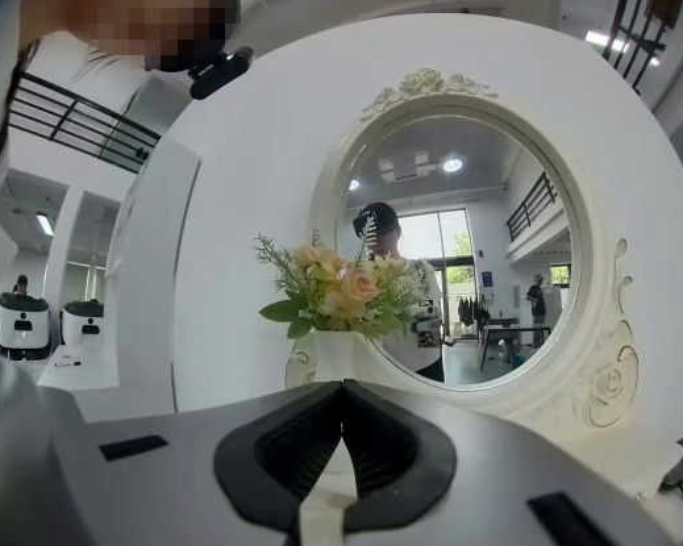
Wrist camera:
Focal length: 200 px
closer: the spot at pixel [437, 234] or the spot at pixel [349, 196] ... the spot at pixel [437, 234]
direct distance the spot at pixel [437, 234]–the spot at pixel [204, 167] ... 1106 millimeters
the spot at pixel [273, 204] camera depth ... 526 millimeters
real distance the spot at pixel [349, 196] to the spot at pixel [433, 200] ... 172 millimeters
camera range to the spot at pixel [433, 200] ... 355 millimeters
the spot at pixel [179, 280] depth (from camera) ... 731 millimeters
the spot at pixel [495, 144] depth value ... 313 millimeters
